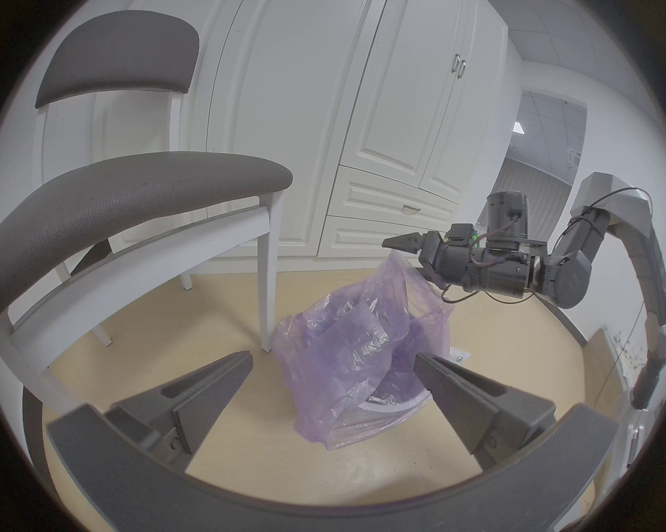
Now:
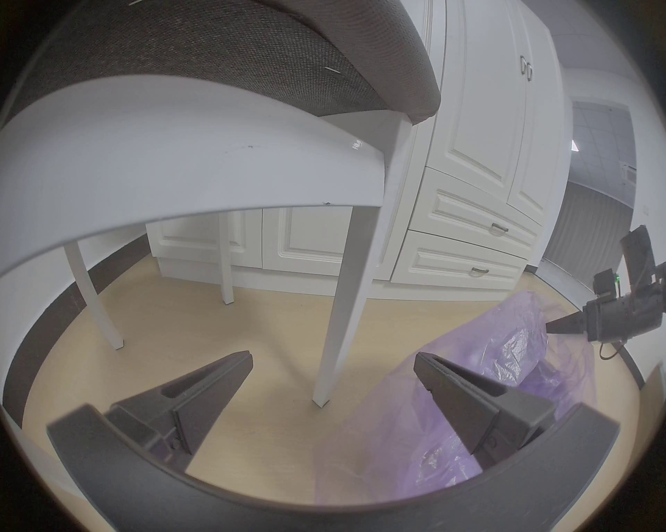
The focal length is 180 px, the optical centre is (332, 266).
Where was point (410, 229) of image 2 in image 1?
[328, 214]
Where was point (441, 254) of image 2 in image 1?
[357, 232]
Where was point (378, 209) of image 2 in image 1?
[268, 233]
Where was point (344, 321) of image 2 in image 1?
[264, 289]
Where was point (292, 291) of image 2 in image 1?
[238, 271]
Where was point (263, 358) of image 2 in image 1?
[222, 326]
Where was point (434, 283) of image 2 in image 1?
[355, 254]
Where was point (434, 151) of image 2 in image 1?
[346, 152]
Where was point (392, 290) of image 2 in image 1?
[320, 263]
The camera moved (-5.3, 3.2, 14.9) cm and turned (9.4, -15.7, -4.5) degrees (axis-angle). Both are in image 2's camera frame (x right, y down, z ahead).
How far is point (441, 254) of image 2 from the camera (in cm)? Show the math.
Same point in image 1: (357, 232)
Lens distortion: too large to triangulate
Estimated depth ≈ 53.9 cm
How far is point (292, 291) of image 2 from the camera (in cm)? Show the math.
Same point in image 1: (238, 271)
Lens distortion: too large to triangulate
Estimated depth ≈ 56.5 cm
